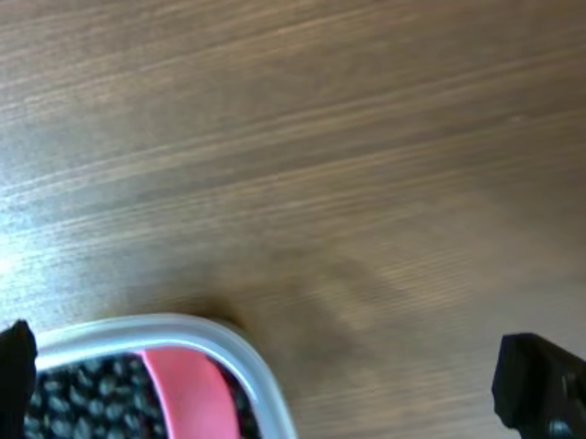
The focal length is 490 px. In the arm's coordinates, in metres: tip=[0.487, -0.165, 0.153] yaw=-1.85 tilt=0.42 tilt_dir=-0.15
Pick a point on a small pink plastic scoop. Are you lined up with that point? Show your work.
Small pink plastic scoop: pixel (189, 380)
Spot straight below the gripper: (291, 239)
Offset right in the picture ≈ -0.043 m
Offset up in the picture ≈ -0.057 m
Picture right, in the arm's axes = (cos(yaw), sin(yaw)) = (cos(-1.85), sin(-1.85)) = (-0.276, -0.961)
Picture up, in the arm's axes = (-sin(yaw), cos(yaw)) = (0.961, -0.276)
Move = offset right · picture right + offset up · picture up = -0.043 · (-0.276, -0.961) + (-0.057) · (0.961, -0.276) = (-0.043, 0.057) m
New position = tip + move = (0.487, -0.165) + (-0.043, 0.057) = (0.444, -0.108) m
Distance to move = √((-0.043)² + 0.057²) = 0.071 m
Lined up (within 0.02 m)? 0.071 ≥ 0.02, so no
